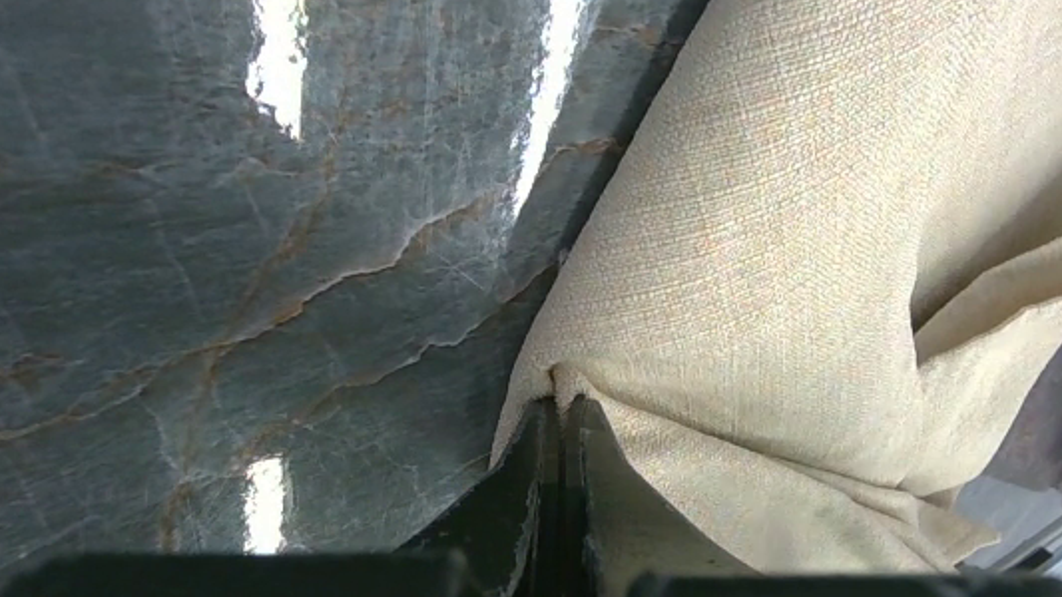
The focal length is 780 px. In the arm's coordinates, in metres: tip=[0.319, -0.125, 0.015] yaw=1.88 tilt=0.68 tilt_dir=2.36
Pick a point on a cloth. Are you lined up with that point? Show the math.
Cloth: pixel (895, 172)
Spot straight below the gripper: (535, 389)
Offset right in the image ≈ 0.083 m
Offset up in the image ≈ 0.031 m
Image right, in the arm's axes = (cos(yaw), sin(yaw)) = (cos(1.88), sin(1.88)) = (-0.304, 0.953)
Image up, in the arm's axes = (-sin(yaw), cos(yaw)) = (-0.953, -0.304)
Move = offset right × image right + offset up × image up = 0.083 × (-0.304, 0.953) + 0.031 × (-0.953, -0.304) = (-0.055, 0.070) m
New position = tip + move = (0.319, -0.125) + (-0.055, 0.070) = (0.264, -0.055) m
Distance to move = √((-0.055)² + 0.070²) = 0.089 m
Lined up (within 0.02 m)? 0.089 ≥ 0.02, so no
